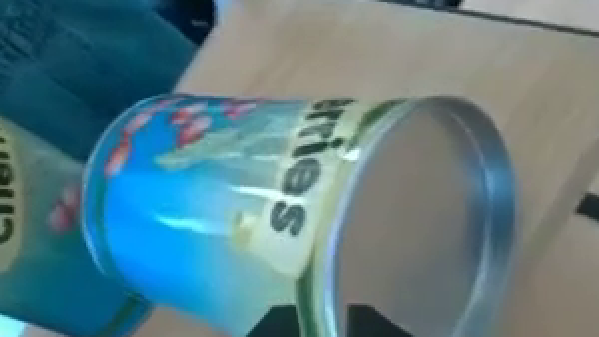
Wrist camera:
If you stretched a string from the point at (576, 134) straight to the point at (330, 204), how long would it be, in centimetres? Answer in a sentence.
Answer: My estimate is 8.3 cm.
Tell me how far into the scene the point at (316, 326) sits, measured from the camera. Answer in centimetres. Answer in a sentence.
Answer: Its depth is about 11.8 cm.
Could you estimate how far the point at (448, 134) is from the camera, in centimetres? Tell me briefly.
Answer: About 13.7 cm from the camera.
